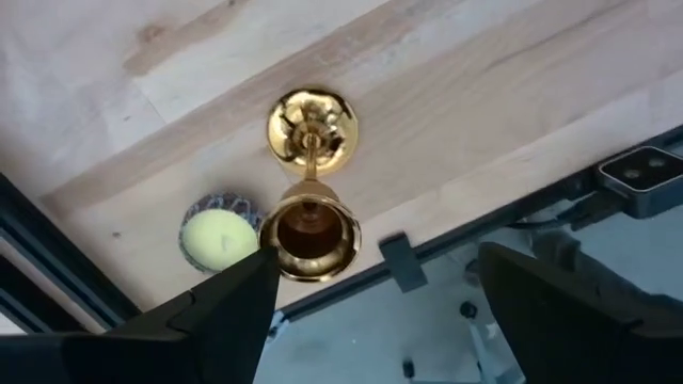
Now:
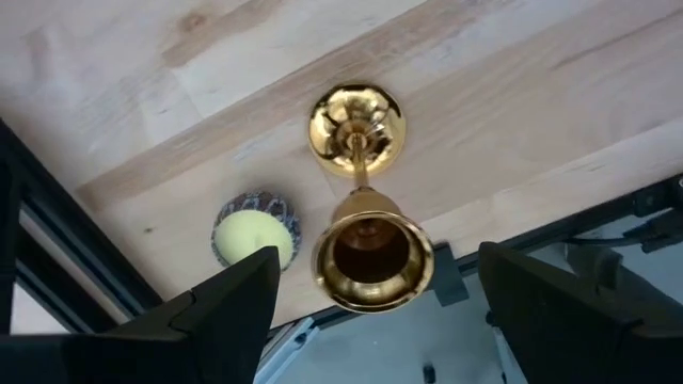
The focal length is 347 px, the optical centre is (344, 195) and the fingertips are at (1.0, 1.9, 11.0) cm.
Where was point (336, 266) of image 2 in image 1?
[280, 244]
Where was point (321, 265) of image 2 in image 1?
[263, 240]
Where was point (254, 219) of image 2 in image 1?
[219, 218]
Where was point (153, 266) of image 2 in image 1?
[121, 269]
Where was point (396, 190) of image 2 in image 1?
[353, 185]
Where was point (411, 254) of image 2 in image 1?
[343, 233]
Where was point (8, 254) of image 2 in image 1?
out of view
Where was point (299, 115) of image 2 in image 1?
[257, 119]
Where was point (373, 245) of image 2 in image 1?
[316, 229]
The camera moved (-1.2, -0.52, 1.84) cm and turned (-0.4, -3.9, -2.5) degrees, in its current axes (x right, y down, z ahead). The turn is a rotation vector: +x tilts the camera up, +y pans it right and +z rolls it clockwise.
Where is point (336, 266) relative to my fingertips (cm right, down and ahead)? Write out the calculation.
Same point in image 1: (280, 244)
Lens distortion: small
Without the rotation = (280, 244) rotated by (0.4, 3.9, 2.5) degrees = (302, 239)
Parallax in x = 302 - 336 = -34 px
Pixels from centre = 302 - 344 = -42 px
Depth = (focal length * move right - pixels from centre * move ahead) / parallax = (347 * (-1.2) - (-42) * 1.84) / (-34) = (-416.4 - (-77.28)) / (-34) = -339.12 / (-34) = 10.0 cm
Right of the camera = (x - centre x) * depth / focal length = (336 - 344) * 10.0 / 347 = -0.2 cm
Down from the camera = (y - centre y) * depth / focal length = (266 - 195) * 10.0 / 347 = 2.0 cm
Offset = (right, down, depth) - fingertips = (-0.2, 2.0, 10.0) - (1.0, 1.9, 11.0) = (-1.2, 0.1, -1.0) cm
If I closed now, would that point be between the fingertips? yes
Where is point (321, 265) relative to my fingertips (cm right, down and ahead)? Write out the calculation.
Same point in image 1: (263, 240)
Lens distortion: small
Without the rotation = (263, 240) rotated by (0.4, 3.9, 2.5) degrees = (286, 234)
Parallax in x = 286 - 321 = -35 px
Pixels from centre = 286 - 344 = -58 px
Depth = (focal length * move right - pixels from centre * move ahead) / parallax = (347 * (-1.2) - (-58) * 1.84) / (-35) = (-416.4 - (-106.72)) / (-35) = -309.68 / (-35) = 8.8 cm
Right of the camera = (x - centre x) * depth / focal length = (321 - 344) * 8.8 / 347 = -0.6 cm
Down from the camera = (y - centre y) * depth / focal length = (265 - 195) * 8.8 / 347 = 1.8 cm
Offset = (right, down, depth) - fingertips = (-0.6, 1.8, 8.8) - (1.0, 1.9, 11.0) = (-1.6, -0.1, -2.2) cm
If I closed now, would that point be between the fingertips? yes
